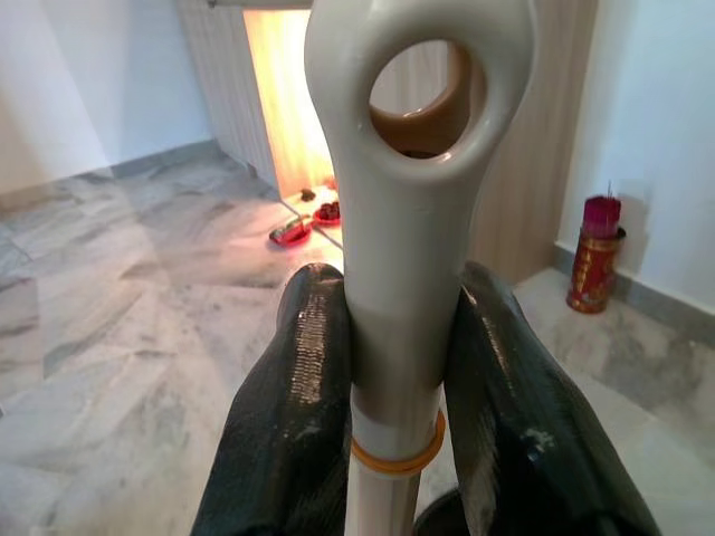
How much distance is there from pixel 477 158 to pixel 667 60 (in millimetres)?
1092

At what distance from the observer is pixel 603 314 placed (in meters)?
1.150

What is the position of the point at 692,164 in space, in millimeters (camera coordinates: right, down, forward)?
(675, -207, 927)

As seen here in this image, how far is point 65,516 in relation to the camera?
2.820 ft

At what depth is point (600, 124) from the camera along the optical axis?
41.75 inches

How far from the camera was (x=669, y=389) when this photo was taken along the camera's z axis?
94.7 cm

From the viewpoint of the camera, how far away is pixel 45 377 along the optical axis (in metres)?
1.152

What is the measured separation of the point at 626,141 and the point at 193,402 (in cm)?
114.3

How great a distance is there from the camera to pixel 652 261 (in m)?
1.078

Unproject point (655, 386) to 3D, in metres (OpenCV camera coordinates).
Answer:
(0.619, 0.254, 0.955)

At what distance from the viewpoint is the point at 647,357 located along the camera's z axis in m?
1.019

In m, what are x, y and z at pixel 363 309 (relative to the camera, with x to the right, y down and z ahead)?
(0.000, 0.007, 0.076)

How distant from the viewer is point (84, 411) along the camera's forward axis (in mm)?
1050

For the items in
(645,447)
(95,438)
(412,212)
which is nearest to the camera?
(412,212)

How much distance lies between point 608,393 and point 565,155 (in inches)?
22.58

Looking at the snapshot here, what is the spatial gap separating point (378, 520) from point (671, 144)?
3.574 feet

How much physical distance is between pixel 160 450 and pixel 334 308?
103.7cm

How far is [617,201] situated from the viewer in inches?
40.35

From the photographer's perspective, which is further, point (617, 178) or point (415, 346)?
point (617, 178)

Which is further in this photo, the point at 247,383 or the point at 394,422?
the point at 394,422

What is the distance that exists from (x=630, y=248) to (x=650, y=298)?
0.130 metres

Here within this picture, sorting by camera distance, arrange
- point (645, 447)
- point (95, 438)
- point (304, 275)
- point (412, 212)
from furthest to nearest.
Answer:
point (95, 438)
point (645, 447)
point (304, 275)
point (412, 212)
